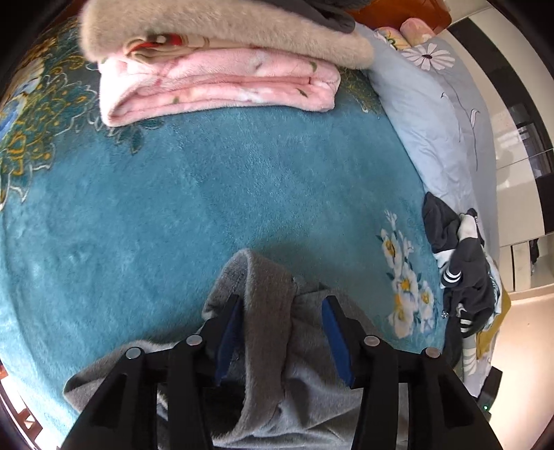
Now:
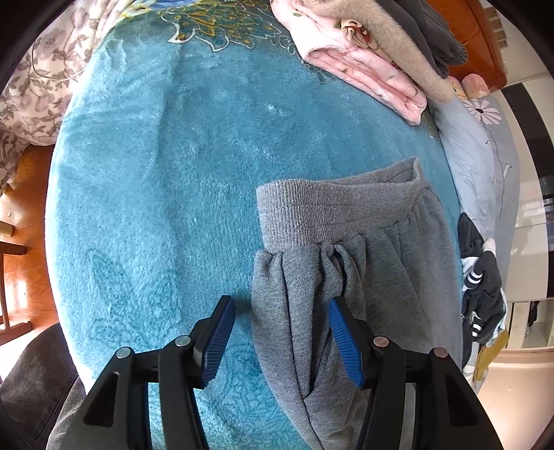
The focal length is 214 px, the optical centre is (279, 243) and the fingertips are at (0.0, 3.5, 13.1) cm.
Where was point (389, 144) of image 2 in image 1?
[268, 175]
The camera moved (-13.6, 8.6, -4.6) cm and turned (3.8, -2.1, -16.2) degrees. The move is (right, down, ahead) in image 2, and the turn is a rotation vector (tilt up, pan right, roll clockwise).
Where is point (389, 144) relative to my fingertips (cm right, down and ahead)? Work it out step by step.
Match in image 1: (268, 175)
Lens distortion: too large to triangulate
Depth by eye ≈ 23.8 cm
Right of the camera ≈ 14.8 cm
Down from the camera ≈ -13.4 cm
Offset = (right, down, depth) - fingertips = (14.8, -13.4, 23.8) - (0.0, 3.5, 13.1) = (14.8, -16.9, 10.7) cm
If I closed now, would that point be between the fingertips? no
